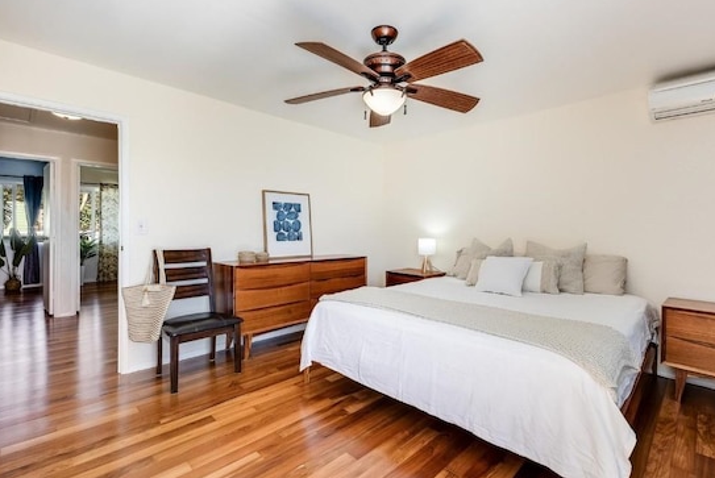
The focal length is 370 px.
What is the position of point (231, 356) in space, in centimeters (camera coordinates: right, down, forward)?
(-114, 107, 346)

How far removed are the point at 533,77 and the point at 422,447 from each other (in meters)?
2.72

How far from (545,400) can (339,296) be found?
1558mm

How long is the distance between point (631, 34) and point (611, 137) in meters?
1.21

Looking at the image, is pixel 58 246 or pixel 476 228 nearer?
pixel 476 228

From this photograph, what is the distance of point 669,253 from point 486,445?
2.23 m

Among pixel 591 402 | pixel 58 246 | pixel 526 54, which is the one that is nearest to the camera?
pixel 591 402

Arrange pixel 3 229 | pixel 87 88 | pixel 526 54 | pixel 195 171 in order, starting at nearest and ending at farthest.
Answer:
1. pixel 526 54
2. pixel 87 88
3. pixel 195 171
4. pixel 3 229

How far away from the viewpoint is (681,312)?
2.36 metres

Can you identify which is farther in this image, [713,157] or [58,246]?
[58,246]

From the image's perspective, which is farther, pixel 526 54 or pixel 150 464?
pixel 526 54

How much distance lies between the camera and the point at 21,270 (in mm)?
6994

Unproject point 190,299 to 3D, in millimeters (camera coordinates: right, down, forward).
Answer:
(-1510, 549, 3455)

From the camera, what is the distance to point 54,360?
3.38 m

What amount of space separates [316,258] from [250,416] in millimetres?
1846

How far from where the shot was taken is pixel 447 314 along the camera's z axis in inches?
86.7

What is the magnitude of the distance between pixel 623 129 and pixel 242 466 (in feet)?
12.2

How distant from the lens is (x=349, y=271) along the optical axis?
4089 millimetres

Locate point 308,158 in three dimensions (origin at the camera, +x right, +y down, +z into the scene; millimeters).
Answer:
(-555, -944, 4310)

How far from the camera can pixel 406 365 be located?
212 centimetres

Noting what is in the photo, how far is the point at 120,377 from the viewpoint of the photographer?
9.86 ft

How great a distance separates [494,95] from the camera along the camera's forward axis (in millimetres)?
3147

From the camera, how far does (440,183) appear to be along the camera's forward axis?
4442mm
